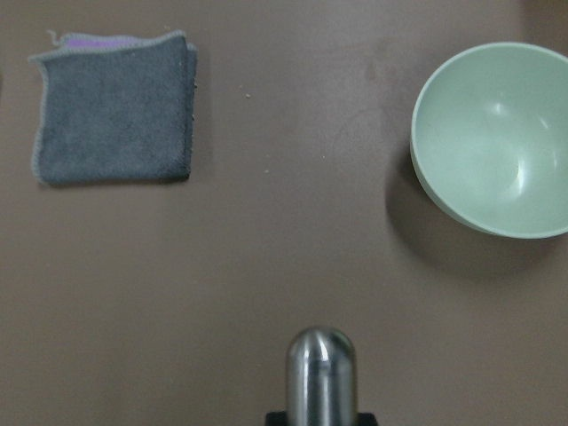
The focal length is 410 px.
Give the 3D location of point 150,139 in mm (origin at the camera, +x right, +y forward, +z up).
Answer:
(-106, 322, 57)

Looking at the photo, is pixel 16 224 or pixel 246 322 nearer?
pixel 246 322

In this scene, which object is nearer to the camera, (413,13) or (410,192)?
(410,192)

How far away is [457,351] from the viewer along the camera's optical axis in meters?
0.29

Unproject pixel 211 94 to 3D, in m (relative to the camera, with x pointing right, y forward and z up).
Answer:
(-0.061, 0.339, 0.097)

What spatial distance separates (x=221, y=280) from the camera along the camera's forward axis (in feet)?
1.01

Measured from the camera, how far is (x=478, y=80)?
0.30m

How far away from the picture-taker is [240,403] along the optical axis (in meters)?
0.29

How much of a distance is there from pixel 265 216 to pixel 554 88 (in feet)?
0.74

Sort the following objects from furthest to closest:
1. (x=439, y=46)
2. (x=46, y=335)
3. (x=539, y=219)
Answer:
1. (x=439, y=46)
2. (x=46, y=335)
3. (x=539, y=219)

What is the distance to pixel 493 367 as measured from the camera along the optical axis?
284 mm

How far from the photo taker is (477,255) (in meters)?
0.30

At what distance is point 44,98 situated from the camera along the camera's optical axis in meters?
0.34

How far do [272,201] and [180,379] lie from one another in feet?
0.48

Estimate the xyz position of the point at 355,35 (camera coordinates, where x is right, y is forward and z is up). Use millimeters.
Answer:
(59, 345, 149)

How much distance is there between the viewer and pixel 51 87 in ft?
1.11

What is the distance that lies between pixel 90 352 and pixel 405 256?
0.24m

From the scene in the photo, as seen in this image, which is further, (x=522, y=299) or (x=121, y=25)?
(x=121, y=25)

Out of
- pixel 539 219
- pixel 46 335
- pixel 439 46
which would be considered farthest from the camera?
pixel 439 46

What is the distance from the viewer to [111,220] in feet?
1.05

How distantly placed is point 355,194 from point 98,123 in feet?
0.70

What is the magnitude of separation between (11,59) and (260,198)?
25.4cm

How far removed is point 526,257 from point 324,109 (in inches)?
7.42
